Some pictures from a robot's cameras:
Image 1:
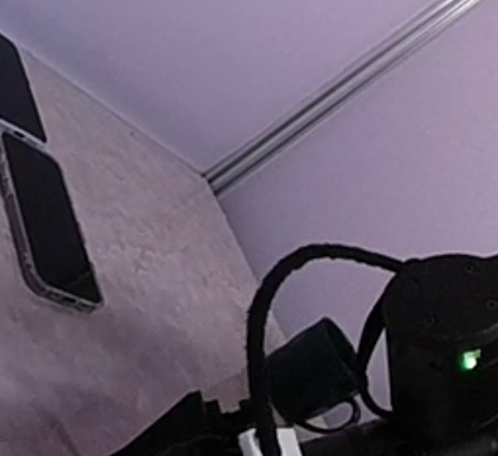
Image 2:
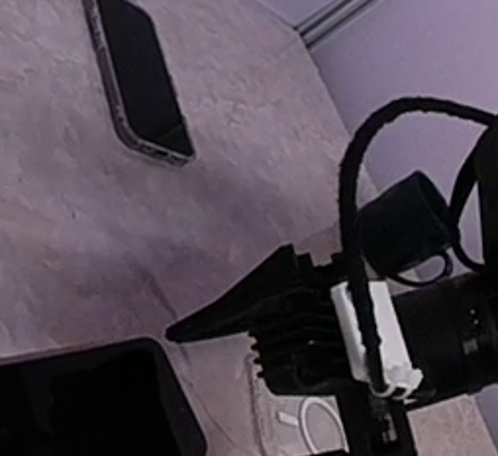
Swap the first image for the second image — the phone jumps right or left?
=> right
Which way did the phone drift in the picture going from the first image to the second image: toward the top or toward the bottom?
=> toward the top
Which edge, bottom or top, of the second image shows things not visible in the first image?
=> bottom
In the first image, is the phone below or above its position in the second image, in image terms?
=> below
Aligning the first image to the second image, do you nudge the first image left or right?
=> right
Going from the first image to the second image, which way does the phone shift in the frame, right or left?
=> right
